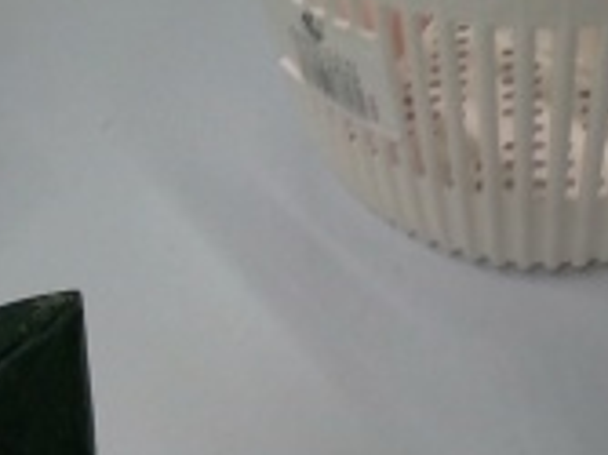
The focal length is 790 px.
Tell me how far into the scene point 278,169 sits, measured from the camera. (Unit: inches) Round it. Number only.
10
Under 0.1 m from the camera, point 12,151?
No.
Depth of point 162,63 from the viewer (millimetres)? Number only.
318
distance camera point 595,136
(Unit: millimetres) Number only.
172
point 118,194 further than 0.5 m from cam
No.
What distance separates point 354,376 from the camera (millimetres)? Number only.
204
